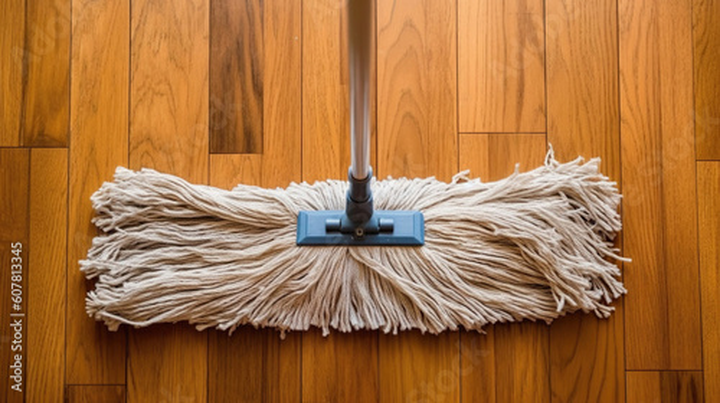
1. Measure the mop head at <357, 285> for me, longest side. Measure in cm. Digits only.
58.0
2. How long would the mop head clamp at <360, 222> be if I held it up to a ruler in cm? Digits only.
13.5
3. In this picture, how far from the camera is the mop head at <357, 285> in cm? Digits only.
101.9
